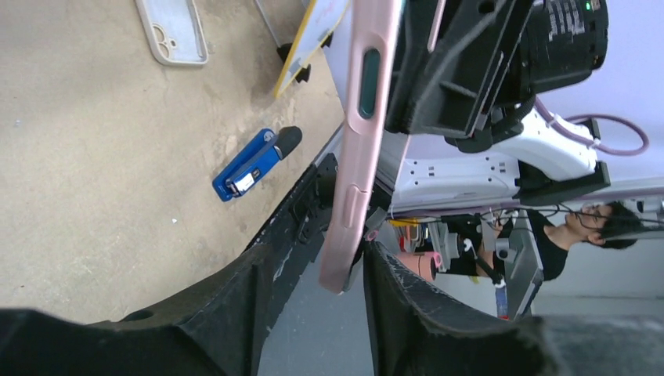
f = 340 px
the pink-edged phone fingertip range (millimeters): 84
